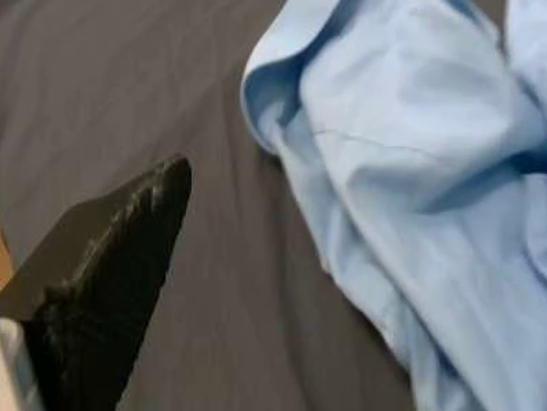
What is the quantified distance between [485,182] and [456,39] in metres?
0.074

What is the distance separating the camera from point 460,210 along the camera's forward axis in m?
0.252

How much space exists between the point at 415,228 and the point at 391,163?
3.1 cm

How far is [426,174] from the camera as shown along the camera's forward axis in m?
0.250

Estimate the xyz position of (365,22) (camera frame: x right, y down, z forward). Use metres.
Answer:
(0.068, -0.101, 0.320)

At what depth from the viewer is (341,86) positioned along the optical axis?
30.6cm

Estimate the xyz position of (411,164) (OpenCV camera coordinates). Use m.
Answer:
(0.080, -0.018, 0.252)

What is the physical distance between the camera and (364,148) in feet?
0.884

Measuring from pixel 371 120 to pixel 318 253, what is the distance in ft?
0.269

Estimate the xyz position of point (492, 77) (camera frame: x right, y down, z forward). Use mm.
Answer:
(134, -59, 257)

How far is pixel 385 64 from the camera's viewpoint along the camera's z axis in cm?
29.1

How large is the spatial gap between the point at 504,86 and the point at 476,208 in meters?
0.059

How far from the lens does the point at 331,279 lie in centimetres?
30.9

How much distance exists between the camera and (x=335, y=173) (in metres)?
0.278

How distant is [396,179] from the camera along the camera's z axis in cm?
25.8

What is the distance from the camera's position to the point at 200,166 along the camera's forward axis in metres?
0.379
